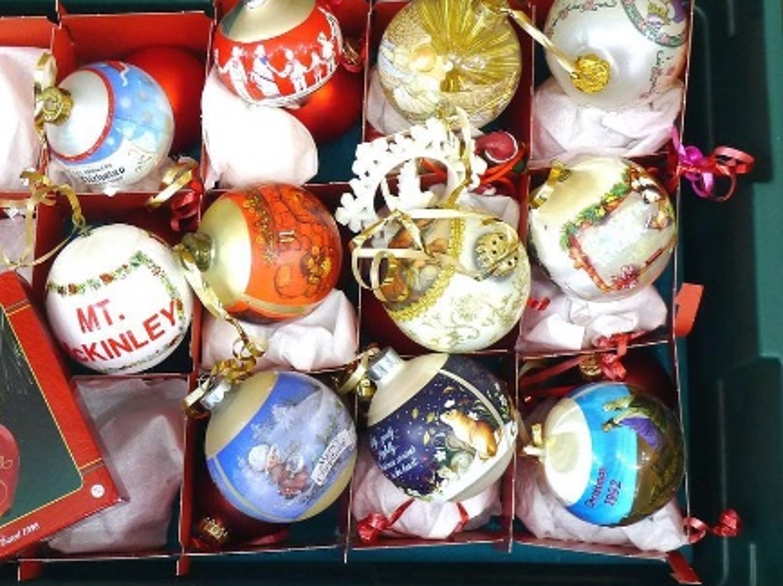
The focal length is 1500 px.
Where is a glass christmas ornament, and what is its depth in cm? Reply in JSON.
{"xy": [267, 251], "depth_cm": 78.2}
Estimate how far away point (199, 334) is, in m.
0.856
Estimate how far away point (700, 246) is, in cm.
91.9
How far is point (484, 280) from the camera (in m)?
0.769
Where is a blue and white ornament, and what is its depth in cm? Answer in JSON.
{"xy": [439, 424], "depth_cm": 78.1}
